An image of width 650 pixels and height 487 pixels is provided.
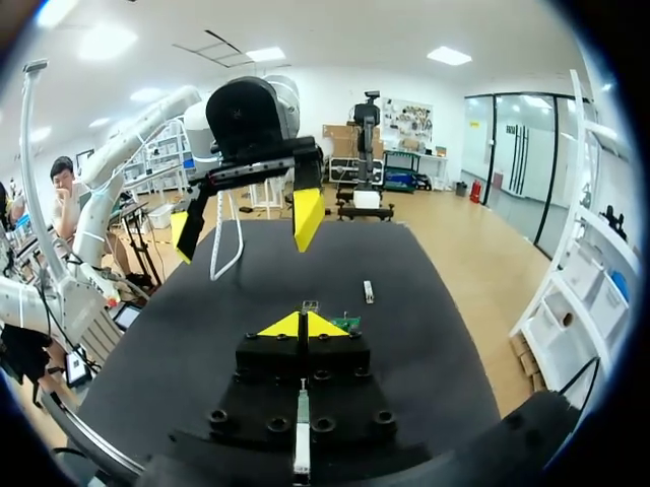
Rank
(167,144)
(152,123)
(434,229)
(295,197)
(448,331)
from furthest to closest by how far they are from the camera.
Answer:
(167,144) > (434,229) > (152,123) > (448,331) > (295,197)

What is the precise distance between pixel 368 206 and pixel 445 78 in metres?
3.525

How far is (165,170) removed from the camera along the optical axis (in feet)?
8.804

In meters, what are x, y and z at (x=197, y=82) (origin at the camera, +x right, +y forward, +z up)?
(-2.394, 3.163, 3.243)

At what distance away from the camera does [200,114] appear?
278mm

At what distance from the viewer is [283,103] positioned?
22.7 cm

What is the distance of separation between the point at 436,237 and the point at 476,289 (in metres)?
0.863

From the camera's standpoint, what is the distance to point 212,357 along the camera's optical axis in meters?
0.282

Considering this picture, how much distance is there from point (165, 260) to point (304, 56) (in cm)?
386.7

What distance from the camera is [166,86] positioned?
2964 mm

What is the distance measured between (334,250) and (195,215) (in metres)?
0.444

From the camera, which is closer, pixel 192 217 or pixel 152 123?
pixel 192 217

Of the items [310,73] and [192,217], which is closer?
[192,217]

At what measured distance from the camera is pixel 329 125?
3447mm

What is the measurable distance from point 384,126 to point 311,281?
3.938 meters

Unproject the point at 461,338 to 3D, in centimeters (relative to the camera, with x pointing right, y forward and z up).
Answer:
(27.2, 28.6, -18.5)

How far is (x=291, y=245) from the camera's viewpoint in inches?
23.62

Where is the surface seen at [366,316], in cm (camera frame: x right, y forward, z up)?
(10.1, 36.9, -14.7)

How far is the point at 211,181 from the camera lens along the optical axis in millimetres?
197

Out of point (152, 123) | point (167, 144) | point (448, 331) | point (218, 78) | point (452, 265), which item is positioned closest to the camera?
point (448, 331)

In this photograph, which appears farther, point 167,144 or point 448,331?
point 167,144

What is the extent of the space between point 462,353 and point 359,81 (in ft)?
13.777

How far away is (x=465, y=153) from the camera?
3.493 meters
